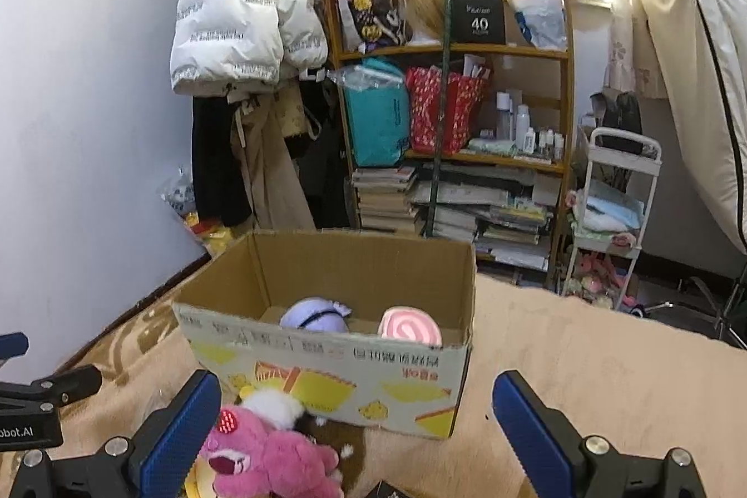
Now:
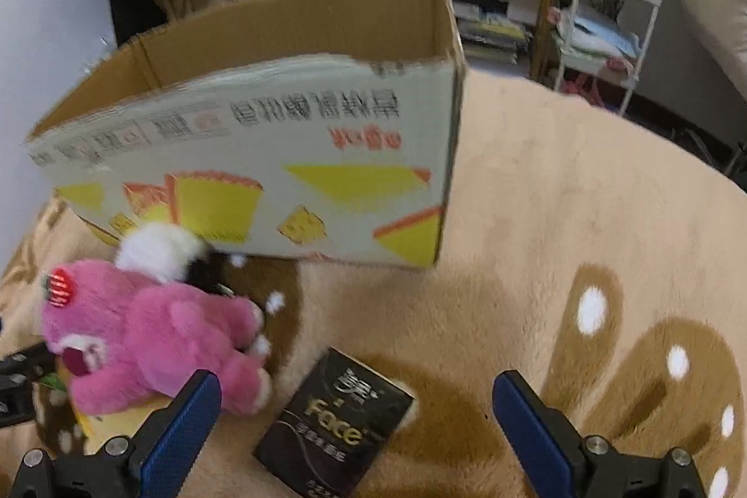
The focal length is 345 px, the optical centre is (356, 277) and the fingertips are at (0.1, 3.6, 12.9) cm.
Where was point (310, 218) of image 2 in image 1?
[380, 406]
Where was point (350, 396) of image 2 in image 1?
out of view
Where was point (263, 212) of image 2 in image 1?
[352, 399]
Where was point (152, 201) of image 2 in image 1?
[274, 376]
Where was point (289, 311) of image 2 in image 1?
[356, 457]
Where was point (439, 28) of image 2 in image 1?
[465, 290]
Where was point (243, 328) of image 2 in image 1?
[329, 463]
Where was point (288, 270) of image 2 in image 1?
[357, 433]
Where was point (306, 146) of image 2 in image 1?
[388, 374]
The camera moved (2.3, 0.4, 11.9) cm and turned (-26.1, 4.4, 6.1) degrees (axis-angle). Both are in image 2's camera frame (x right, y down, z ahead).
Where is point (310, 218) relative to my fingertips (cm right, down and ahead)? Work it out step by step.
Match in image 1: (380, 406)
Lens distortion: too large to triangulate
Depth ~ 15.3 cm
Right of the camera = (x - centre x) * depth / focal length = (310 - 356) * 15.3 / 345 = -2.0 cm
Down from the camera = (y - centre y) * depth / focal length = (218 - 277) * 15.3 / 345 = -2.6 cm
From the fingertips = (right, down, depth) - fingertips = (-2.0, -2.6, 15.3) - (0.1, 3.6, 12.9) = (-2.1, -6.2, 2.4) cm
Between the fingers? no
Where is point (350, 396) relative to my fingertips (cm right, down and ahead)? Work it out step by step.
Match in image 1: out of view, so can't triangulate
Depth ~ 14.0 cm
Right of the camera ~ -0.3 cm
Down from the camera ~ 5.1 cm
From the fingertips = (right, down, depth) - fingertips = (-0.3, 5.1, 14.0) - (0.1, 3.6, 12.9) = (-0.4, 1.5, 1.1) cm
Between the fingers? maybe
